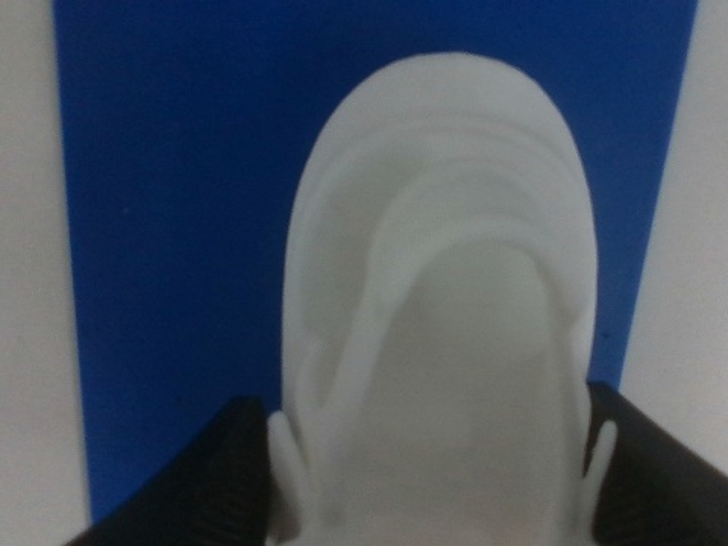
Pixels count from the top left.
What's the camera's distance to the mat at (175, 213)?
About 116 mm

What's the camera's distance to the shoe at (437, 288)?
About 117 mm

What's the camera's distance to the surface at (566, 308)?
About 119 mm

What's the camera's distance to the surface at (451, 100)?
About 111 mm

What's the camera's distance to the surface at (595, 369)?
About 123 mm

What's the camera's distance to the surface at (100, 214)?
About 116 mm

